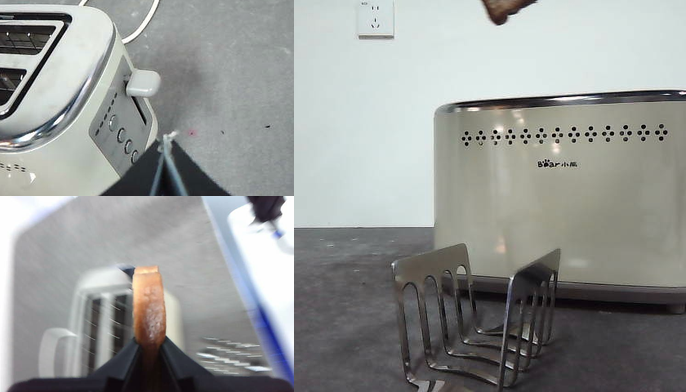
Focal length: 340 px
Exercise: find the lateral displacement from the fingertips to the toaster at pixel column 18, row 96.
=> left: 11.4 cm
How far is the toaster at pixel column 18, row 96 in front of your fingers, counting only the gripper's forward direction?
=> about 12.4 cm
